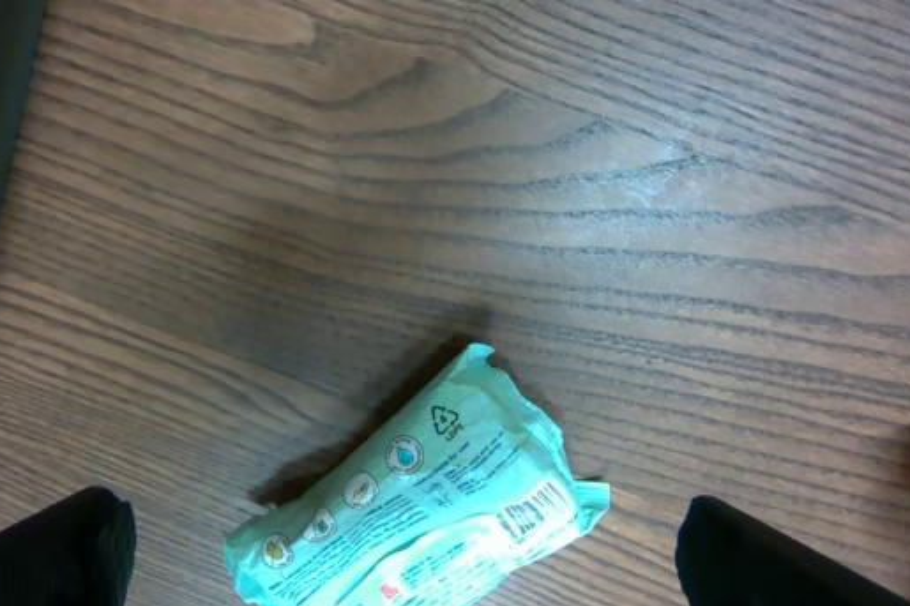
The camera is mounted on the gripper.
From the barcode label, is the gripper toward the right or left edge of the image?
left
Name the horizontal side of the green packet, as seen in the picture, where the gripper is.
left
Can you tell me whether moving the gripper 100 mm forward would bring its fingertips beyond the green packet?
Yes
